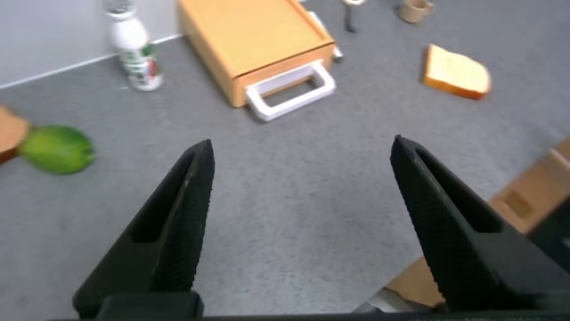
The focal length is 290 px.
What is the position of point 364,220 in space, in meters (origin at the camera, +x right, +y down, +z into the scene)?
(0.127, 0.091, 0.427)

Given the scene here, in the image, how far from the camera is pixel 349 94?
1.773ft

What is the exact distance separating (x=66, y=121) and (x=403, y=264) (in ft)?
1.794

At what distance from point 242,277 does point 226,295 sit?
1.11 inches

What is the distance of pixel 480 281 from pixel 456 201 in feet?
0.083

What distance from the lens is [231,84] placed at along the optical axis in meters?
0.442

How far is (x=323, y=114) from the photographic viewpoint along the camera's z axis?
0.509 m

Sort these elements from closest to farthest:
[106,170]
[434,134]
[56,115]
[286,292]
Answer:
[286,292] < [106,170] < [56,115] < [434,134]

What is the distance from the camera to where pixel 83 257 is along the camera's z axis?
0.356 m

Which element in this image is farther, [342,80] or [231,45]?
[342,80]

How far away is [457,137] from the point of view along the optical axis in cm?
52.4

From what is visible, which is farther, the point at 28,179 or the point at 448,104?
the point at 448,104

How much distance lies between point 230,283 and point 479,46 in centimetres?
73.6

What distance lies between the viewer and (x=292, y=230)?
1.335ft

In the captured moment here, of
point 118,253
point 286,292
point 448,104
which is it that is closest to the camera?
point 118,253

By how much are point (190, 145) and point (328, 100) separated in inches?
10.09

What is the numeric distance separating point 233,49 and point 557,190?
0.641 metres

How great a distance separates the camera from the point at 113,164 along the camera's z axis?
418mm

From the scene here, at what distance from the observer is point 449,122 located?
54.0 cm

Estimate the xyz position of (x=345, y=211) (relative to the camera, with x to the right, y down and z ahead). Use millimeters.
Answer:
(98, 78, 429)

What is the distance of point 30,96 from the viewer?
1.483 ft

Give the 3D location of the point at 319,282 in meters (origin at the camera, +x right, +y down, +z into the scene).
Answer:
(0.053, 0.162, 0.379)
